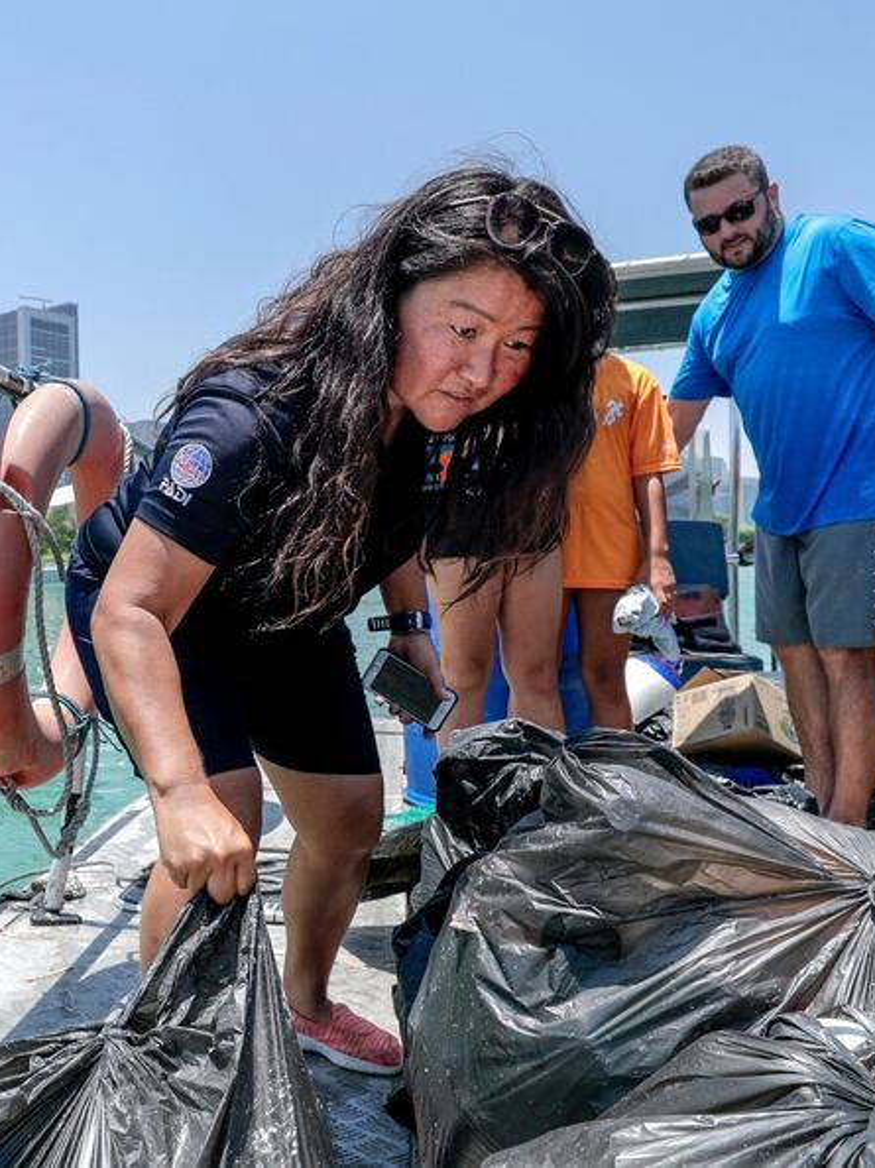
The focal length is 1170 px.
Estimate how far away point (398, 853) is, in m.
2.652
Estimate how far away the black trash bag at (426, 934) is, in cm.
183.0
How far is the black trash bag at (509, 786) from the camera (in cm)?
190.4
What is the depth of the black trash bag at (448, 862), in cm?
200.0
